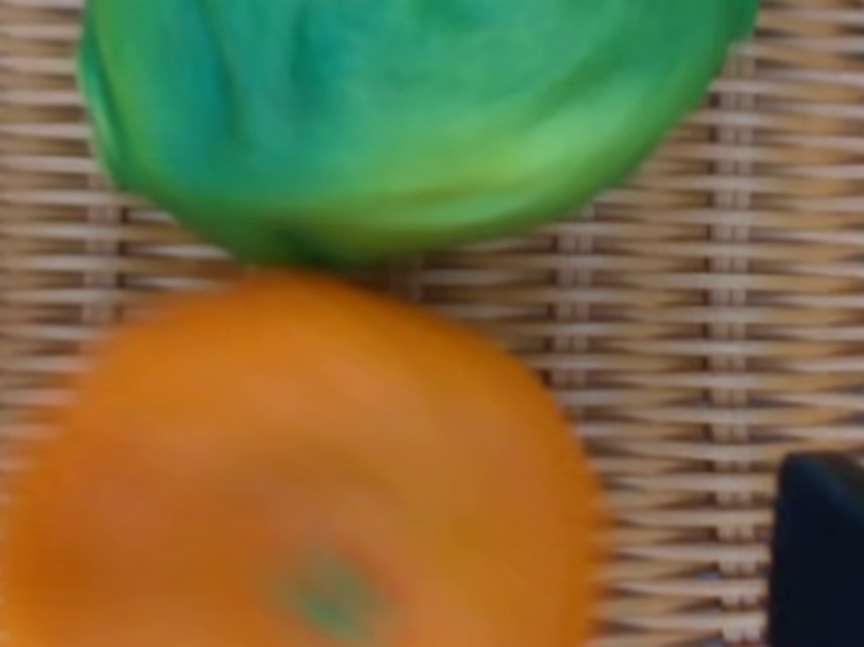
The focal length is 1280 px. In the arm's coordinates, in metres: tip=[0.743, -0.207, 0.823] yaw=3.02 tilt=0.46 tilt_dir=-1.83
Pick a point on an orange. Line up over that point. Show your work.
Orange: at (298, 494)
Spot straight below the gripper: (310, 496)
Offset right in the image ≈ -0.001 m
Offset up in the image ≈ 0.000 m
Image right, in the arm's axes = (cos(yaw), sin(yaw)) = (cos(3.02), sin(3.02)) = (-0.993, 0.121)
Image up, in the arm's axes = (-sin(yaw), cos(yaw)) = (-0.121, -0.993)
Move = offset right * image right + offset up * image up = -0.001 * (-0.993, 0.121) + 0.000 * (-0.121, -0.993) = (0.001, 0.000) m
Target = tip + move = (0.743, -0.207) + (0.001, 0.000) = (0.744, -0.207) m
Length of the move = sqrt(0.001^2 + 0.000^2) = 0.001 m
Lined up before the move (within 0.02 m)? 0.001 < 0.02, so yes
